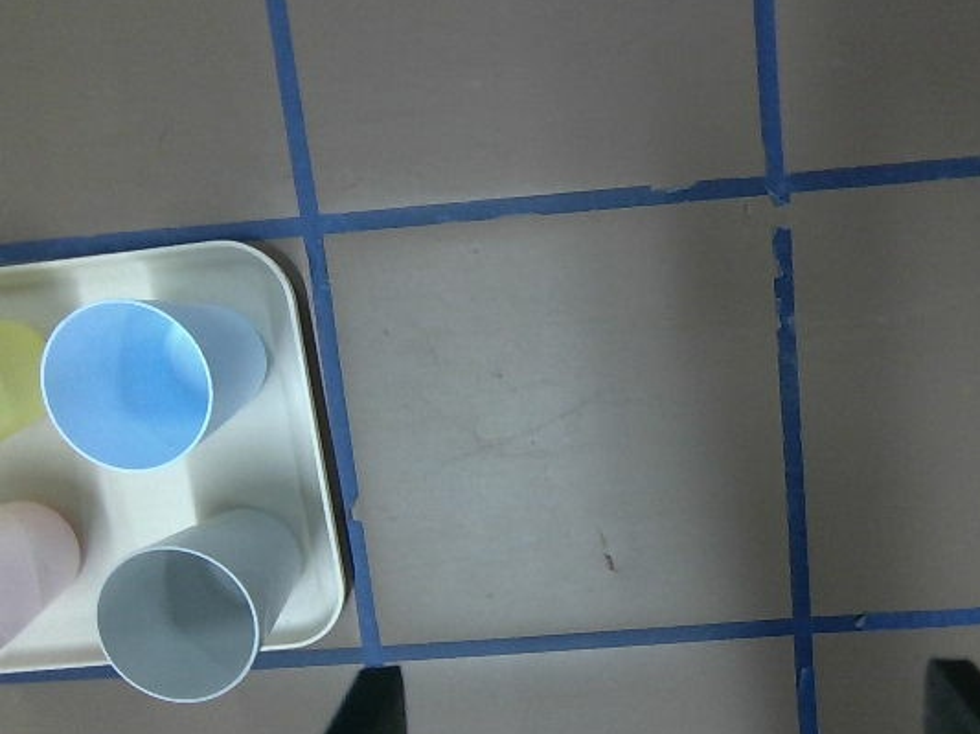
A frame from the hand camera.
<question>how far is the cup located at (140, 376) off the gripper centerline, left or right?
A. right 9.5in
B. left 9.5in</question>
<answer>B.</answer>
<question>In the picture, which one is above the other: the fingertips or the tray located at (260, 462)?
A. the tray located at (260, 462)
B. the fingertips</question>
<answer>A.</answer>
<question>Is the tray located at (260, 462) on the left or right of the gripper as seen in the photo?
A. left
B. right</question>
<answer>A.</answer>
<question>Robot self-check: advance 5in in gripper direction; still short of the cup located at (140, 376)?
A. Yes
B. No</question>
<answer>A.</answer>
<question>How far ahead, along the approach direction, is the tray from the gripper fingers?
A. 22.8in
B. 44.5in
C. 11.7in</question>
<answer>C.</answer>
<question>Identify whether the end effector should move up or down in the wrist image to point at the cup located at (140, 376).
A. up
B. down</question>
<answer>A.</answer>
